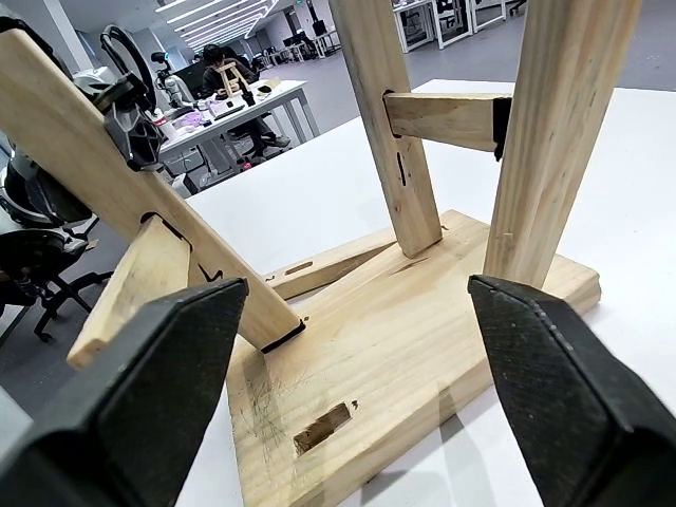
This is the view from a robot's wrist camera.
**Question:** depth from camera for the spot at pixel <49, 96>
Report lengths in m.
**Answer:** I'd estimate 0.148 m.

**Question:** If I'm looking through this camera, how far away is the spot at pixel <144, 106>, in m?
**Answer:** Roughly 0.184 m.

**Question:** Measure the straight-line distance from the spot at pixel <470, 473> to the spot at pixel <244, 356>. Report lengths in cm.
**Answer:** ~17.1 cm

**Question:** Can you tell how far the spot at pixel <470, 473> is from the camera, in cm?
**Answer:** About 15.8 cm.

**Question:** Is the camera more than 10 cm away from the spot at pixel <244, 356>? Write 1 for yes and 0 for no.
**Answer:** 1

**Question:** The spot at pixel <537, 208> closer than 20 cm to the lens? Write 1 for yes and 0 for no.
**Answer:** 1

